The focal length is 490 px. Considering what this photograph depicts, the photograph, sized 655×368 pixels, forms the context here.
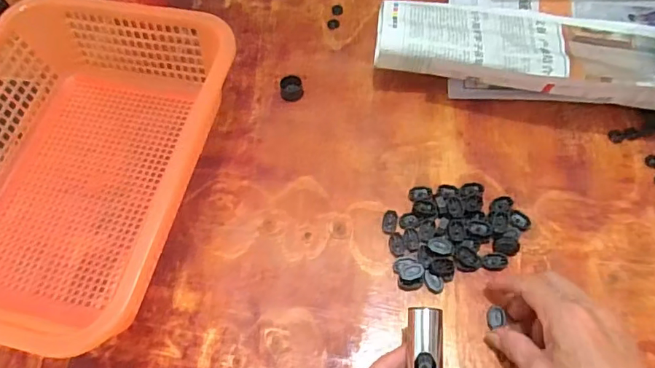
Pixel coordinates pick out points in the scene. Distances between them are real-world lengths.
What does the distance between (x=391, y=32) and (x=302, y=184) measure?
0.581 ft

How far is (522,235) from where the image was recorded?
0.454 metres

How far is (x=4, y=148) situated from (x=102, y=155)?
9.4 cm

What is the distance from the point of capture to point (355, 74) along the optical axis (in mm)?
548

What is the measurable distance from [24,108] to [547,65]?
0.545 m

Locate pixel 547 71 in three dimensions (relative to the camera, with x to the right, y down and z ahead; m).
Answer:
(0.219, -0.112, 0.492)

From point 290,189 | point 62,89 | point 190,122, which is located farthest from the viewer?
point 62,89

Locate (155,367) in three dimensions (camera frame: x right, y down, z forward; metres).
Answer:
(-0.147, 0.157, 0.412)

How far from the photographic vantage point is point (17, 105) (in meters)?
0.503

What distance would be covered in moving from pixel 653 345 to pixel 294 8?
50.8cm

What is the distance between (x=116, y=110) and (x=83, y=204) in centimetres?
11.6

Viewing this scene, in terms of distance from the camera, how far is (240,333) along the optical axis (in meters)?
0.423

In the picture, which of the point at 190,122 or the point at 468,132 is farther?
the point at 468,132

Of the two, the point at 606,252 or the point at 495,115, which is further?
the point at 495,115

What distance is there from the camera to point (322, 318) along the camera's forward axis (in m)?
0.426

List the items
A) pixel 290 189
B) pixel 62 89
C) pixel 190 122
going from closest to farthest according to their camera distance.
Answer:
pixel 190 122 < pixel 290 189 < pixel 62 89

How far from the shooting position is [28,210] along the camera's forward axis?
483mm

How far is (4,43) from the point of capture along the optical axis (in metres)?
0.482

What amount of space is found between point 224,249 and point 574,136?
1.211ft

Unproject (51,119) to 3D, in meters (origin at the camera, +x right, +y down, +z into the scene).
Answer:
(-0.300, -0.070, 0.522)

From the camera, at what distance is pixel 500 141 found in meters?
0.502

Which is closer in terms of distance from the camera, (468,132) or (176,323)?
(176,323)

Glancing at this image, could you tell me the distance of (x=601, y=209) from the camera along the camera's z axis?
46.1 centimetres
